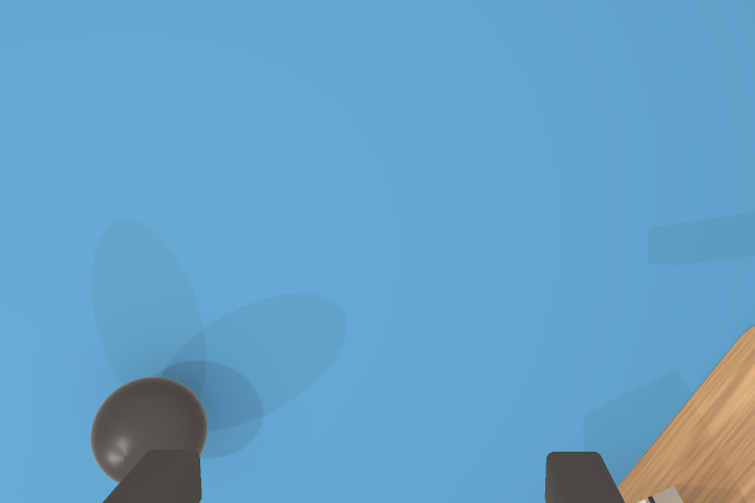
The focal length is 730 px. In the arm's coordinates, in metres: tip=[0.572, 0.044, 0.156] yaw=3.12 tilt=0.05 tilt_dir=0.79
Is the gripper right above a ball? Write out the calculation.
Ball: pixel (146, 423)
Spot straight below the gripper: (415, 283)
Gap right in the image ≈ -0.090 m
Gap up in the image ≈ -0.041 m
Image right, in the arm's axes = (cos(yaw), sin(yaw)) = (cos(3.12), sin(3.12)) = (-1.000, 0.022)
Image up, in the arm's axes = (-sin(yaw), cos(yaw)) = (-0.022, -1.000)
Move = gap right * image right + gap up * image up = -0.090 * (-1.000, 0.022) + (-0.041) * (-0.022, -1.000) = (0.091, 0.039) m
Goal = tip + move = (0.572, 0.044) + (0.091, 0.039) = (0.663, 0.083) m
Distance to move = sqrt(0.091^2 + 0.039^2) = 0.099 m
Lined up (within 0.02 m)? 0.099 >= 0.02, so no
